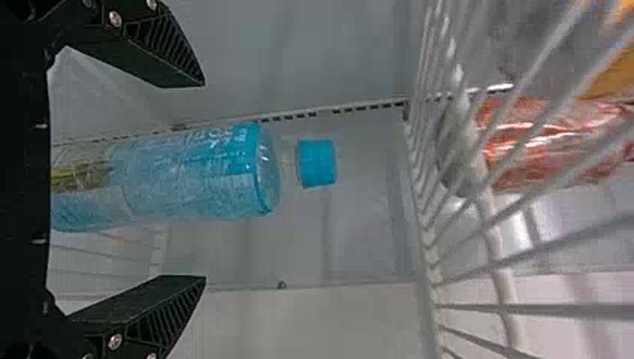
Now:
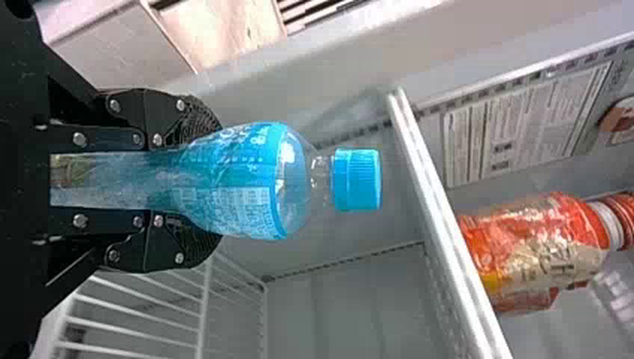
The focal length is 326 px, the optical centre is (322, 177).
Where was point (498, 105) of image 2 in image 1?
out of view
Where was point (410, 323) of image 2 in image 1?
[367, 206]
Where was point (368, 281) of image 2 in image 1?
hidden
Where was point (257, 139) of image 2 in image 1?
moved
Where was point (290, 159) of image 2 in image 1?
moved
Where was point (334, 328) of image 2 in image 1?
hidden
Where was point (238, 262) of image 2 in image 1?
[128, 88]
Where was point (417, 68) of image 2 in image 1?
out of view
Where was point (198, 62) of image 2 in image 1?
out of view
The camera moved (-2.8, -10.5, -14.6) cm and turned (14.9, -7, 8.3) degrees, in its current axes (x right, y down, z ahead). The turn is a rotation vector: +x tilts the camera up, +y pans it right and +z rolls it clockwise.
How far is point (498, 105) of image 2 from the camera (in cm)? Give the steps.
Same point in image 1: out of view, so can't triangulate
Estimated depth ≈ 29.5 cm
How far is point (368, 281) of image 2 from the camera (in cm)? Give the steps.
Same point in image 1: hidden, so can't triangulate
Estimated depth ≈ 52.7 cm
